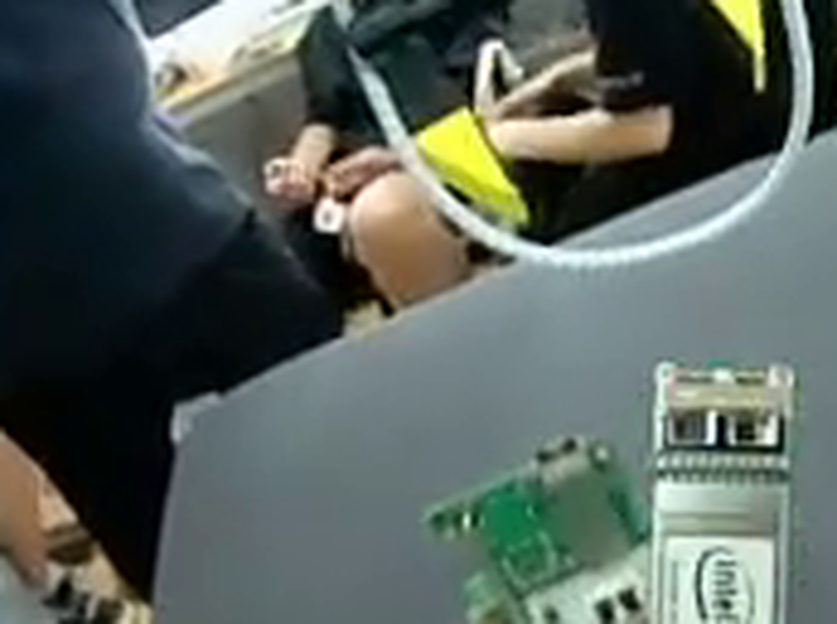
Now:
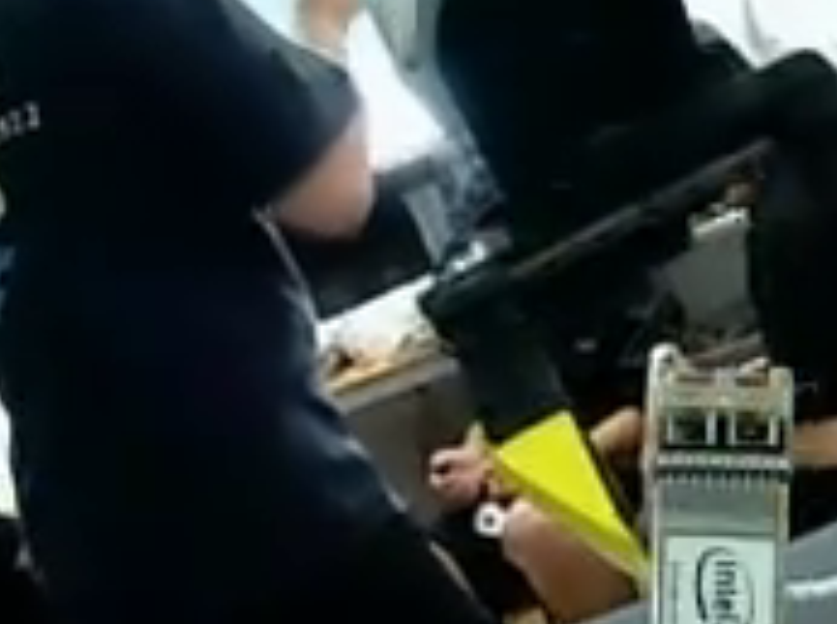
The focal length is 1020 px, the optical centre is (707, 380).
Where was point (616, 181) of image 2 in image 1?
out of view
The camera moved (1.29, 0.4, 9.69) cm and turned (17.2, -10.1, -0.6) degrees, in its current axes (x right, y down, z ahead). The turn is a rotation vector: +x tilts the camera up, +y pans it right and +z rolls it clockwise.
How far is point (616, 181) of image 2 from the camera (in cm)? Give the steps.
In image 1: out of view, so can't triangulate
Depth by eye ≈ 27.9 cm
